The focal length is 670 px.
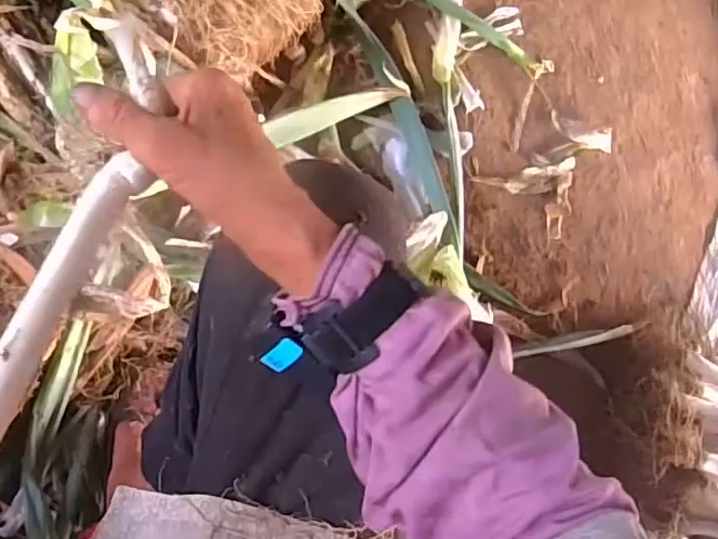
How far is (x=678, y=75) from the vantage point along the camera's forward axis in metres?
1.300

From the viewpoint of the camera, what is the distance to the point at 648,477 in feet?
2.687

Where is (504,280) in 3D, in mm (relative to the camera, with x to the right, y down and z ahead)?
(211, 14, 942)

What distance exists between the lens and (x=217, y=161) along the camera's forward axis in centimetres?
30.9

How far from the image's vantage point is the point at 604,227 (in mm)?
1052

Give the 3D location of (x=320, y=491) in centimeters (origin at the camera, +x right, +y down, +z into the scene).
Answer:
(-1.9, 13.5, 39.5)

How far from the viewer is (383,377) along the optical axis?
33.2cm

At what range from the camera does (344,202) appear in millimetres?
427

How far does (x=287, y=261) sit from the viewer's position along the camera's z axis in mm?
322

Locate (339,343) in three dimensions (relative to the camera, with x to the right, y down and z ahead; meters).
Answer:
(-0.009, 0.036, 0.328)

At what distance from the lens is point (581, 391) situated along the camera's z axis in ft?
2.969

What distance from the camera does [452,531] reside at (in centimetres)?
33.5
